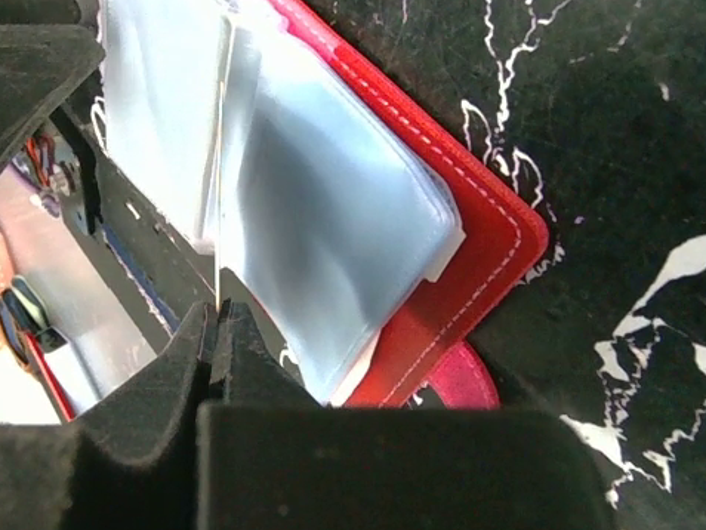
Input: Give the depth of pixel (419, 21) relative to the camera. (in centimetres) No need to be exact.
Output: 12 centimetres
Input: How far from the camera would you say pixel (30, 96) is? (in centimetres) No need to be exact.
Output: 17 centimetres
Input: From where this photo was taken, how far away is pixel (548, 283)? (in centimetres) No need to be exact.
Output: 13 centimetres
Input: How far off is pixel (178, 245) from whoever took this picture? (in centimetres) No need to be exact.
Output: 26 centimetres
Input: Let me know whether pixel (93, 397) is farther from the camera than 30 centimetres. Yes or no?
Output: yes
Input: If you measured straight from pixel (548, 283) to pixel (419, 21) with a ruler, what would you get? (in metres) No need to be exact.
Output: 0.05 metres
